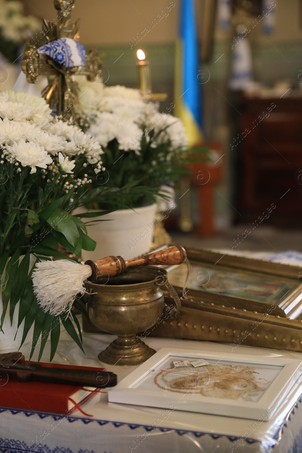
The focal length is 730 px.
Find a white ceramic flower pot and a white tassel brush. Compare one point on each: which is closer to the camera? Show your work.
White ceramic flower pot: pixel (121, 233), depth ~ 177.8 cm
White tassel brush: pixel (75, 275), depth ~ 140.7 cm
Comparison: 140.7 < 177.8
Closer: white tassel brush
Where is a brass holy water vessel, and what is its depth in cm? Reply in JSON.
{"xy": [127, 311], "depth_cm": 143.5}
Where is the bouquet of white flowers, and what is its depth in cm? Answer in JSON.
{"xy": [129, 146], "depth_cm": 176.4}
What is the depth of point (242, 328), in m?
1.534
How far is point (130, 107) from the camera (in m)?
1.834
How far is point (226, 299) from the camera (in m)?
1.589
